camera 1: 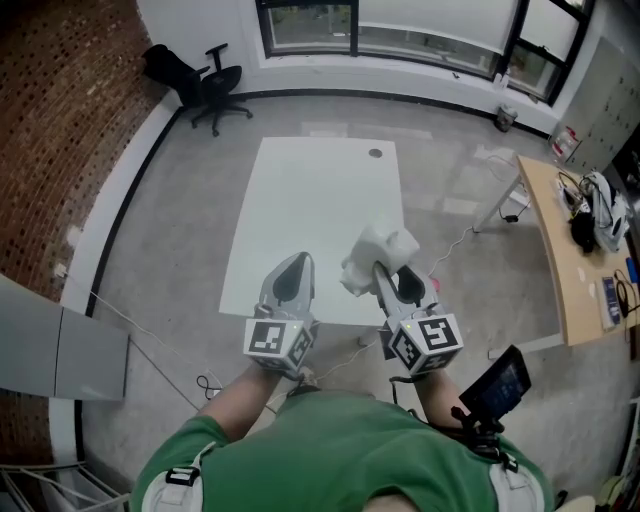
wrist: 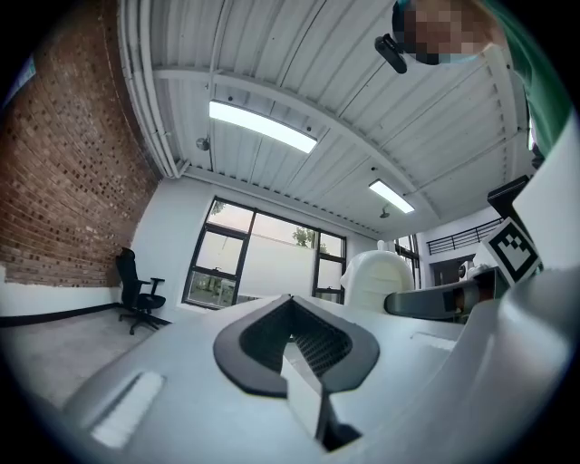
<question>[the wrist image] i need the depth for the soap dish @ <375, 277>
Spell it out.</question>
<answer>fifteen centimetres</answer>
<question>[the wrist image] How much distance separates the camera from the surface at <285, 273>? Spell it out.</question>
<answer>two hundred eighty-three centimetres</answer>
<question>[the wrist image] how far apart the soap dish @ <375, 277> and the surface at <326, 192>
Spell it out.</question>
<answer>two hundred sixty-six centimetres</answer>
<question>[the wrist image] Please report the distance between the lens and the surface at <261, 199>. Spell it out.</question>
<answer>two hundred seventy-nine centimetres</answer>
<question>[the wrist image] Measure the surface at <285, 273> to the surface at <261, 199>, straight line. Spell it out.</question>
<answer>one hundred sixty-four centimetres</answer>
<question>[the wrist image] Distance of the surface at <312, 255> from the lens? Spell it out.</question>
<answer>three hundred twenty-two centimetres</answer>
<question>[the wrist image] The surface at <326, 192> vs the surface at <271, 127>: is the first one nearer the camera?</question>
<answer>nope</answer>
